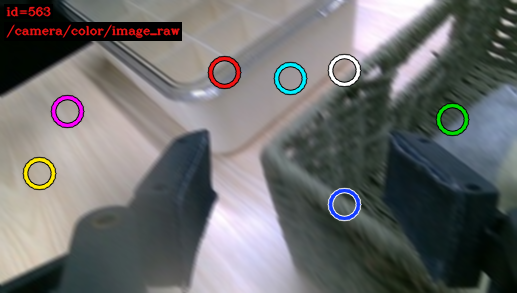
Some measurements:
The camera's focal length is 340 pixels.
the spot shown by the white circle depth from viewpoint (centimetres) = 32.8
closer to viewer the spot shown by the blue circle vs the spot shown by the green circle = spot shown by the blue circle
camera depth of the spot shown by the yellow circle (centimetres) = 32.9
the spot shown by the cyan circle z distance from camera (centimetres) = 28.1
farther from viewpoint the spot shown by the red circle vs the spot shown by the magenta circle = spot shown by the magenta circle
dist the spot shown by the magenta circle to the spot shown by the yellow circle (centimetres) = 8.5
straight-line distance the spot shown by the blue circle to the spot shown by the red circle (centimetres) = 14.3
